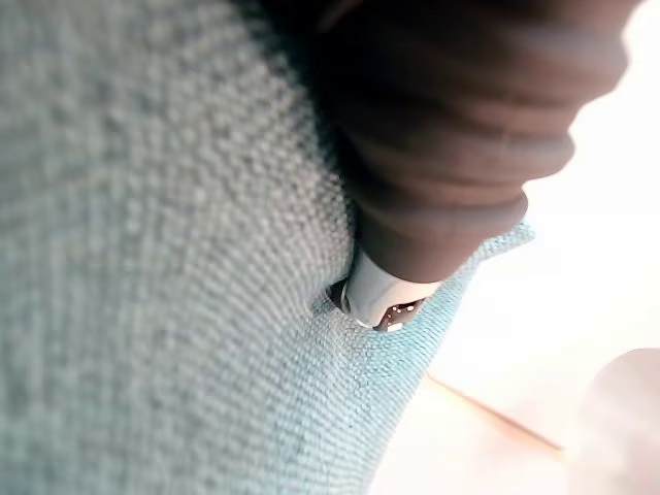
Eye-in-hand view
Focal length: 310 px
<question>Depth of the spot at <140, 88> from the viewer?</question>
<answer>About 50 millimeters</answer>
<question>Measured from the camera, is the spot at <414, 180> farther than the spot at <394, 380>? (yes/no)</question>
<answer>No</answer>
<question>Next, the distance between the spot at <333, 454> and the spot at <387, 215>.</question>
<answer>About 84 millimeters</answer>
